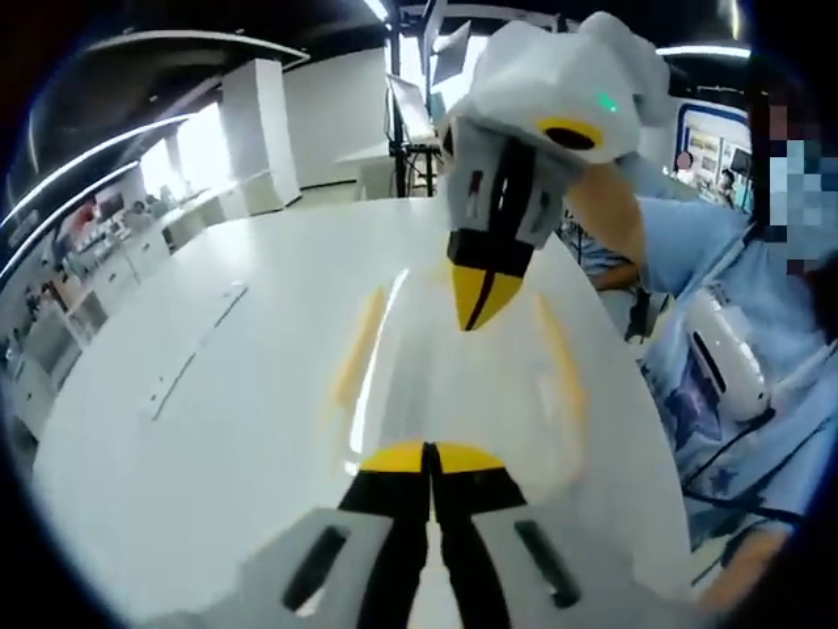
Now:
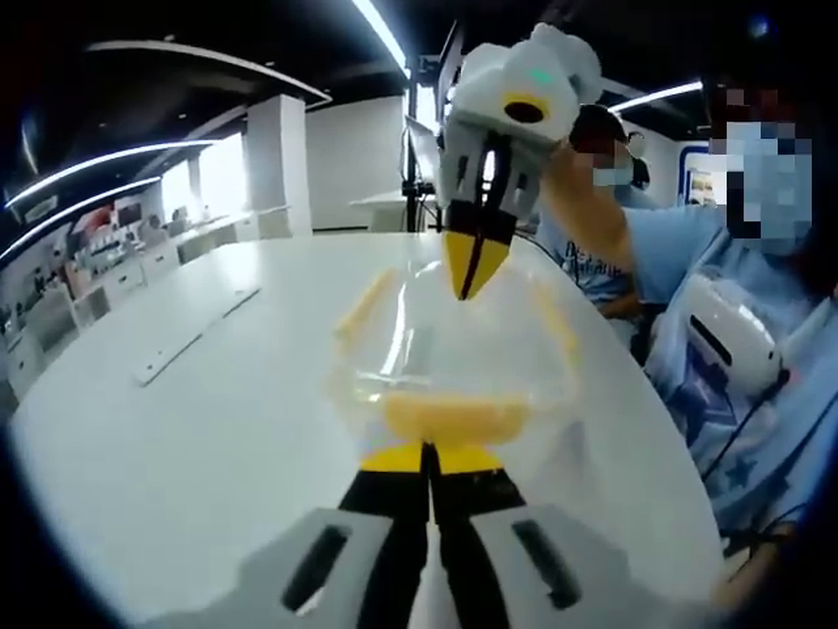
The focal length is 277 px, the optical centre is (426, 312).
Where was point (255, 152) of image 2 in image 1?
[234, 120]
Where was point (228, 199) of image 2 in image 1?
[210, 172]
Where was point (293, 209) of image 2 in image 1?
[278, 174]
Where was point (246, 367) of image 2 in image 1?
[251, 394]
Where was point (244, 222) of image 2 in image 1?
[228, 193]
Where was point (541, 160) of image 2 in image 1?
[570, 178]
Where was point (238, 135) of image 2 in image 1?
[215, 105]
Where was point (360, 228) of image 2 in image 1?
[349, 183]
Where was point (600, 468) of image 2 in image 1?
[594, 490]
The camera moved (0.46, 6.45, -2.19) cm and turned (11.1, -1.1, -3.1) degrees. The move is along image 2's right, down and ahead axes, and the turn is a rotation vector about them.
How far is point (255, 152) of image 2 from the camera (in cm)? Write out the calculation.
In image 1: (234, 120)
Lens distortion: too large to triangulate
Estimated depth: about 331.8 cm
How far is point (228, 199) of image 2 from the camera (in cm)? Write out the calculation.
In image 1: (210, 172)
Lens distortion: too large to triangulate
Estimated depth: about 408.5 cm
